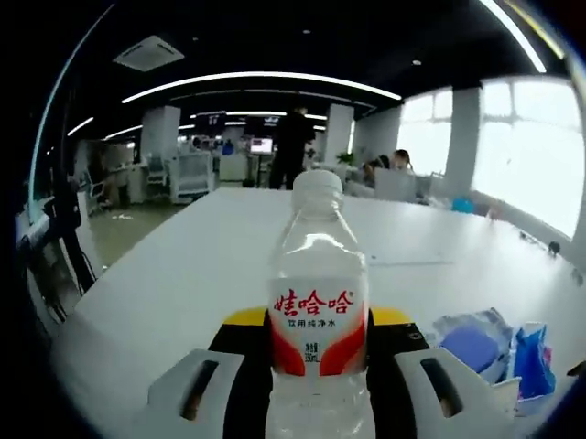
> Is it pixel column 261, row 304 or pixel column 366, row 100 that's farther from the camera? Tell me briefly.
Probably pixel column 366, row 100.
> Is pixel column 222, row 315 at less than 34 centimetres from the camera? Return a boolean.
true
> Report the depth value at pixel column 403, row 262. Give it in centimetres. Tell me briefly.
About 37.0 centimetres.
